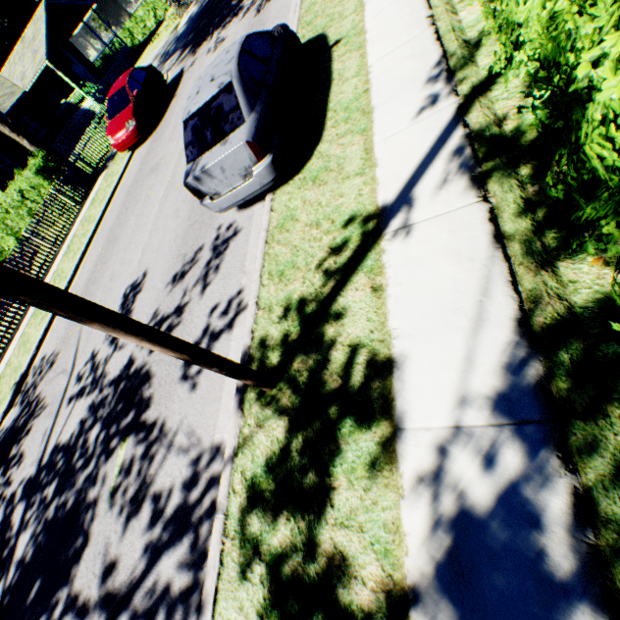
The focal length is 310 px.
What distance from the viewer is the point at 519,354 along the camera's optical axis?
2511 millimetres

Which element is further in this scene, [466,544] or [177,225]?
[177,225]

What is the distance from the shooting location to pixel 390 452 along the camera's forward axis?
2723mm

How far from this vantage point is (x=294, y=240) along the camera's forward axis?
473cm

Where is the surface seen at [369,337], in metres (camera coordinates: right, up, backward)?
(0.63, -0.30, -3.32)

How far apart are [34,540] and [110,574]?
8.03ft

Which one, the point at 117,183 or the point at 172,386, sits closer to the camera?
the point at 172,386

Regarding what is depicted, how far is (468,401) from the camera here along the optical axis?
257 centimetres

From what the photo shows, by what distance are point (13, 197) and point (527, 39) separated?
20321 millimetres

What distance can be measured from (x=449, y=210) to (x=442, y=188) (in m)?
0.35

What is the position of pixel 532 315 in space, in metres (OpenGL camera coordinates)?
(1.82, -0.04, -2.57)

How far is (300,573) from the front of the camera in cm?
271

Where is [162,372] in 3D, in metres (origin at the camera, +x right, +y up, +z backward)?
(-2.53, -1.07, -5.38)

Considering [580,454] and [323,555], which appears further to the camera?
[323,555]

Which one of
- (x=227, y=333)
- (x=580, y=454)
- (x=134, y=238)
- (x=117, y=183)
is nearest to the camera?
(x=580, y=454)

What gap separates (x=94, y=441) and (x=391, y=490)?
5490 mm

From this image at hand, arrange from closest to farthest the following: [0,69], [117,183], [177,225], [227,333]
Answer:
[227,333] → [177,225] → [117,183] → [0,69]

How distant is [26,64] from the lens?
27.8 metres

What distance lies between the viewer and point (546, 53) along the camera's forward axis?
2.61 m

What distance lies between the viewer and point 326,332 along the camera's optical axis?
12.0ft

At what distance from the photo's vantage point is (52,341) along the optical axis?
30.1 feet

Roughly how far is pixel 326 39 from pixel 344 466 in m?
8.87

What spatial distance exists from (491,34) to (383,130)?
1723mm
